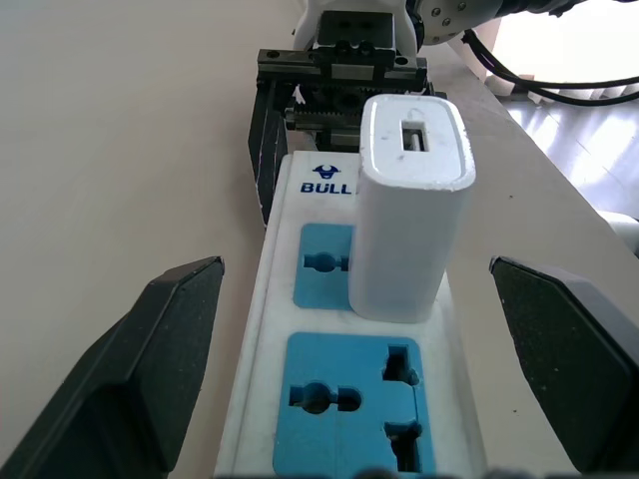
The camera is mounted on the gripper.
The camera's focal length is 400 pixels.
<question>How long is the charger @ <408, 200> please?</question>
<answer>2.4 in.</answer>
